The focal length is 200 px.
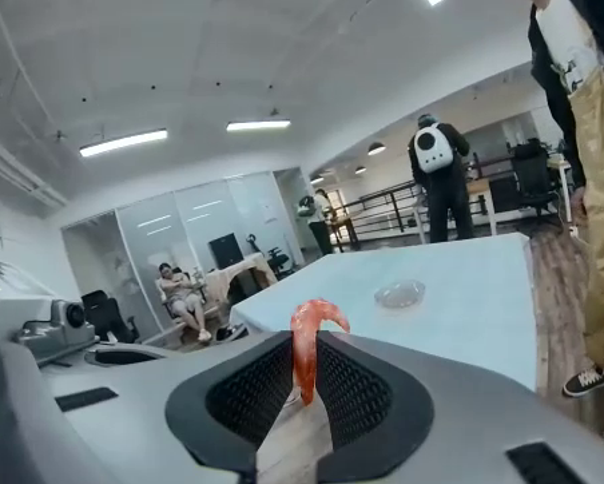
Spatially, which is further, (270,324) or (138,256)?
(138,256)

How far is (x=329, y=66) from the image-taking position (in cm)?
281.0

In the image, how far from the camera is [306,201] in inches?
130.70

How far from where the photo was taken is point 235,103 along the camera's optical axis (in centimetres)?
321.1

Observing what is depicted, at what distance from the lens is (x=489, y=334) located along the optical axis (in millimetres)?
285

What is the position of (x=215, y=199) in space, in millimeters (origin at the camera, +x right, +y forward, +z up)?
(-1616, 3585, 773)

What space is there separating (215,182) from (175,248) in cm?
139.9

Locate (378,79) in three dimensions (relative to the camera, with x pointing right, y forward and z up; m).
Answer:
(1.226, 2.569, 2.621)

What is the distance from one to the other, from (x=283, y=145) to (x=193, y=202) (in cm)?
232.6

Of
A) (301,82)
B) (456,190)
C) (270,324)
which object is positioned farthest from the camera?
(301,82)

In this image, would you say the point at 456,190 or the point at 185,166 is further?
the point at 185,166

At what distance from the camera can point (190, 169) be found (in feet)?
10.904

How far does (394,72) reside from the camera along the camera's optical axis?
2.358 metres

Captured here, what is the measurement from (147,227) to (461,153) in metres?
4.416

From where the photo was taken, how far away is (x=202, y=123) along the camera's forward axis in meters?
3.267

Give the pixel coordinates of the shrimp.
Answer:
[308, 340]

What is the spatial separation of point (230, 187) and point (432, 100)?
3750 millimetres

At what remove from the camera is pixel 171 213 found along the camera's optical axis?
3.197 m
